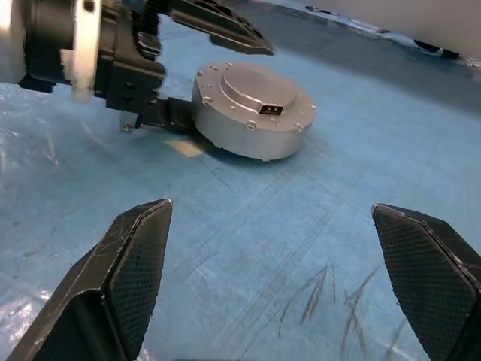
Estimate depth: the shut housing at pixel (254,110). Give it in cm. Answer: 20.6 centimeters
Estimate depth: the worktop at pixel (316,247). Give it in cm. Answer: 16.8 centimeters
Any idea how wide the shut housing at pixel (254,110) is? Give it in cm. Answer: 8.9 centimeters
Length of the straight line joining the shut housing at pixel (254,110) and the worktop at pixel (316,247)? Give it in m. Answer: 0.101 meters
